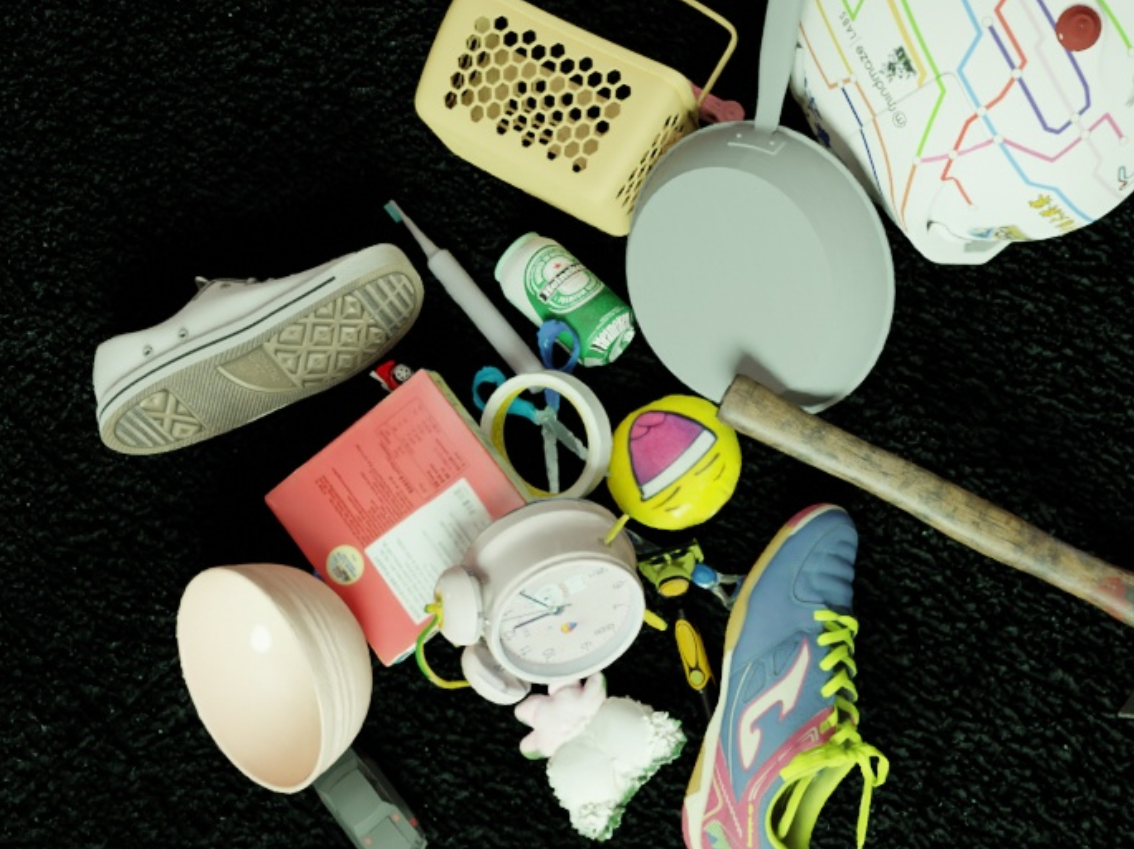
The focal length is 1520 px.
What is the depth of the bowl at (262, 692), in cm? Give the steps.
Edges: (273, 563), (275, 792)
Actual size parallel to the image plane ≈ 14.9 cm
Size in the image = sqrt((275 - 273)^2 + (792 - 563)^2) = 229 px
Depth = focal length * actual size / size in the image = 1520 * 14.9 / 229 = 98.9 cm
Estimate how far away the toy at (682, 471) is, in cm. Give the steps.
Edges: (674, 394), (674, 531)
Actual size parallel to the image plane ≈ 9.2 cm
Size in the image = 531 - 394 = 137 px
Depth = focal length * actual size / size in the image = 1520 * 9.2 / 137 = 102.1 cm
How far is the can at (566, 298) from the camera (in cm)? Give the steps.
Edges: (506, 249), (623, 353)
Actual size parallel to the image plane ≈ 11.0 cm
Size in the image = sqrt((623 - 506)^2 + (353 - 249)^2) = 157 px
Depth = focal length * actual size / size in the image = 1520 * 11.0 / 157 = 106.5 cm
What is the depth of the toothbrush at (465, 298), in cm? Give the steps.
Edges: (387, 202), (533, 372)
Actual size parallel to the image plane ≈ 16.2 cm
Size in the image = sqrt((533 - 387)^2 + (372 - 202)^2) = 224 px
Depth = focal length * actual size / size in the image = 1520 * 16.2 / 224 = 109.9 cm
